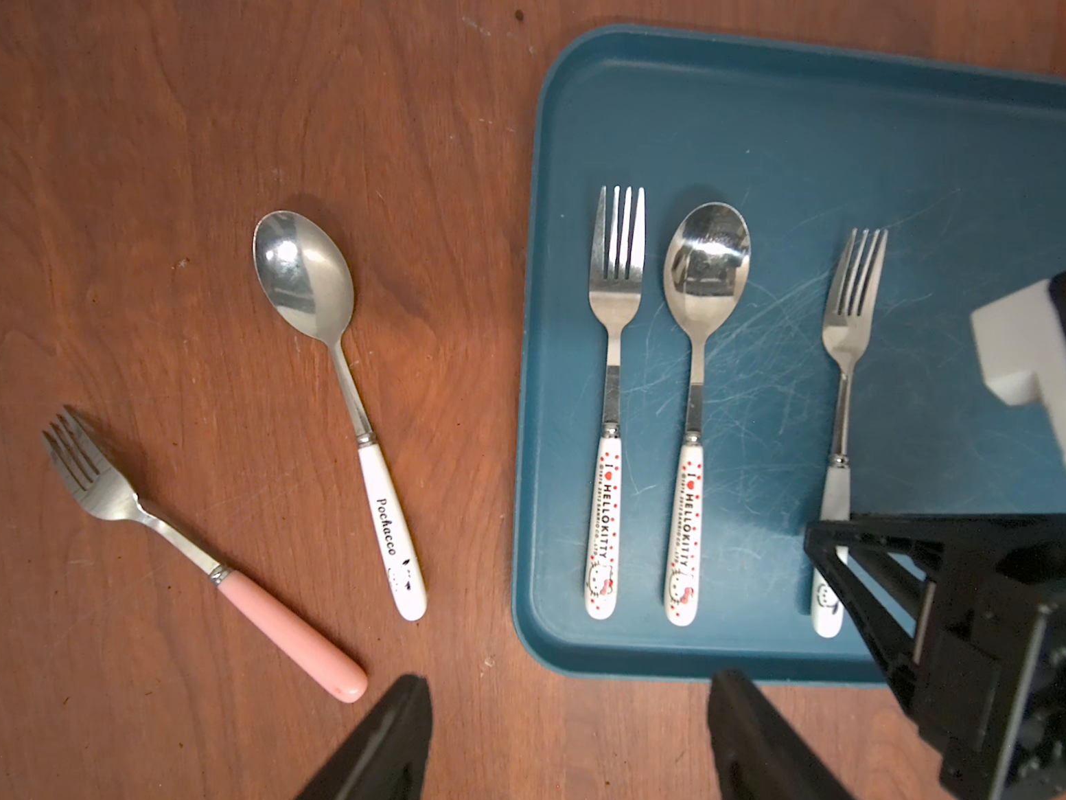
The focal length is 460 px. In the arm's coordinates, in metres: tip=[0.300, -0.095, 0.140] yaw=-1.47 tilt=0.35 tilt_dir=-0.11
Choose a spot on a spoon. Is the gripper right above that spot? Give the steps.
Spoon: pixel (303, 270)
Going straight down, the gripper lands at: (558, 494)
Offset right in the image: about -0.100 m
Offset up in the image: about 0.094 m
Image right, in the arm's axes = (cos(yaw), sin(yaw)) = (cos(-1.47), sin(-1.47)) = (0.101, -0.995)
Image up, in the arm's axes = (-sin(yaw), cos(yaw)) = (0.995, 0.101)
Move = offset right * image right + offset up * image up = -0.100 * (0.101, -0.995) + 0.094 * (0.995, 0.101) = (0.083, 0.109) m
New position = tip + move = (0.300, -0.095) + (0.083, 0.109) = (0.383, 0.014) m
Distance to move = sqrt(0.083^2 + 0.109^2) = 0.137 m
Lined up (within 0.02 m)? 0.137 >= 0.02, so no
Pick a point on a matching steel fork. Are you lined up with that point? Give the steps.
Matching steel fork: pixel (618, 244)
Going straight down, the gripper lands at: (558, 494)
Offset right in the image: about 0.028 m
Offset up in the image: about 0.107 m
Image right, in the arm's axes = (cos(yaw), sin(yaw)) = (cos(-1.47), sin(-1.47)) = (0.101, -0.995)
Image up, in the arm's axes = (-sin(yaw), cos(yaw)) = (0.995, 0.101)
Move = offset right * image right + offset up * image up = 0.028 * (0.101, -0.995) + 0.107 * (0.995, 0.101) = (0.109, -0.017) m
New position = tip + move = (0.300, -0.095) + (0.109, -0.017) = (0.409, -0.112) m
Distance to move = sqrt(0.109^2 + (-0.017)^2) = 0.110 m
Lined up (within 0.02 m)? 0.110 >= 0.02, so no
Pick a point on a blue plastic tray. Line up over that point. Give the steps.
Blue plastic tray: pixel (1012, 173)
Going straight down, the gripper lands at: (558, 494)
Offset right in the image: about 0.211 m
Offset up in the image: about 0.138 m
Image right, in the arm's axes = (cos(yaw), sin(yaw)) = (cos(-1.47), sin(-1.47)) = (0.101, -0.995)
Image up, in the arm's axes = (-sin(yaw), cos(yaw)) = (0.995, 0.101)
Move = offset right * image right + offset up * image up = 0.211 * (0.101, -0.995) + 0.138 * (0.995, 0.101) = (0.159, -0.196) m
New position = tip + move = (0.300, -0.095) + (0.159, -0.196) = (0.459, -0.291) m
Distance to move = sqrt(0.159^2 + (-0.196)^2) = 0.252 m
Lined up already (within 0.02 m)? 0.252 >= 0.02, so no
